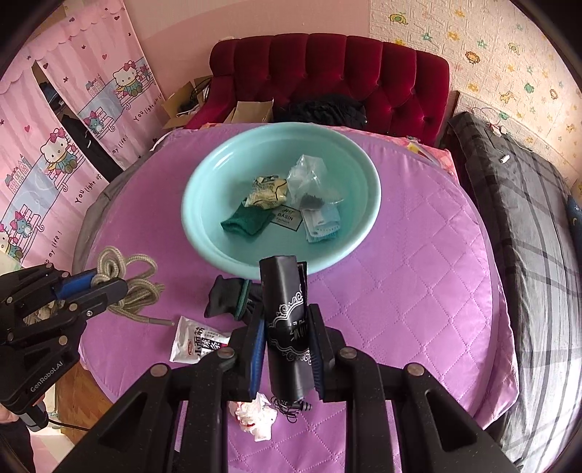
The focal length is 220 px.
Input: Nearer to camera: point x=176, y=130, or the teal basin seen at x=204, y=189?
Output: teal basin seen at x=204, y=189
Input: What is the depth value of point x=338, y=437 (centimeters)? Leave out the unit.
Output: 21.6
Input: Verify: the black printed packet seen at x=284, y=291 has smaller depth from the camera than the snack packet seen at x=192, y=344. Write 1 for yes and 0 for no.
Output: 1
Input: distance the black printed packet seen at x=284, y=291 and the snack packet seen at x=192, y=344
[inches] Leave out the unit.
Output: 9.7
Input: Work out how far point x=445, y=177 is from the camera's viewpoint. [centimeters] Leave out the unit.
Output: 35.8
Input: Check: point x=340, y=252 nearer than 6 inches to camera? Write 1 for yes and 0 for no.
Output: 0
